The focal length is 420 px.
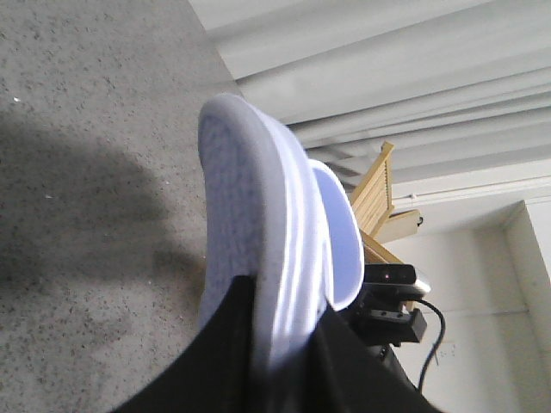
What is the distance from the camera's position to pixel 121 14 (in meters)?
0.41

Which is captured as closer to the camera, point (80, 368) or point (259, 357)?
point (259, 357)

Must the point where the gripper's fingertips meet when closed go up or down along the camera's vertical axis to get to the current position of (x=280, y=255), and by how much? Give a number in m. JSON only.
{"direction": "up", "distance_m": 0.019}

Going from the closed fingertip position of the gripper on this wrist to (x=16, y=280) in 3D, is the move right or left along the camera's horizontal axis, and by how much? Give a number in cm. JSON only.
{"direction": "left", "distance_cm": 14.5}

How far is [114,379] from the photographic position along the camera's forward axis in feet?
1.01

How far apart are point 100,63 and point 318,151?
0.83 metres

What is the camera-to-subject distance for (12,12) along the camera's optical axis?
0.886ft

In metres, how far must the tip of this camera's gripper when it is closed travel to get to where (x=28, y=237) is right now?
0.20

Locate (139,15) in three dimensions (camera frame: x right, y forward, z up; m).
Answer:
(-0.141, 0.442, 0.180)

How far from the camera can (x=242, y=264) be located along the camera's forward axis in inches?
4.46

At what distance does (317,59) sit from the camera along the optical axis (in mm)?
760

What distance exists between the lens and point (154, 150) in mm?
424

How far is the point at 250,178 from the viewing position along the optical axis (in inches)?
4.18

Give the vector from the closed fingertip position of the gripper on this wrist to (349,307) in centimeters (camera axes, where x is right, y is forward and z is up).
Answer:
(6.5, 26.0, -7.2)

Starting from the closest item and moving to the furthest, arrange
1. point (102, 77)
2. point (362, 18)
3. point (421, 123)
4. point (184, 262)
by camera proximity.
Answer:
point (102, 77) → point (184, 262) → point (362, 18) → point (421, 123)

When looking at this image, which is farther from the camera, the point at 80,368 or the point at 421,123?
the point at 421,123

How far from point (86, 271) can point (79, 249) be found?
0.053ft

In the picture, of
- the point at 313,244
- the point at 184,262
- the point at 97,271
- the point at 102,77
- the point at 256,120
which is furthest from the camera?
the point at 184,262

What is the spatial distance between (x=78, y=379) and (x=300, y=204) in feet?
0.82

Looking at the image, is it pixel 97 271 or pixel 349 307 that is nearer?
pixel 97 271

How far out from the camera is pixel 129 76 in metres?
0.40

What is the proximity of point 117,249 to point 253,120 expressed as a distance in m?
0.26

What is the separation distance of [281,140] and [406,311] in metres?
0.34

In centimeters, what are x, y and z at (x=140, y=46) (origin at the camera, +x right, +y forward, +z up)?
(-13.7, 43.1, 14.4)

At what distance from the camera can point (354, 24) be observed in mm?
679

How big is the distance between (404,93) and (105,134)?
69.7cm

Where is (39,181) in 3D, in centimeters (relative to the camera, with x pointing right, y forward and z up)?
(-14.9, 26.9, 0.5)
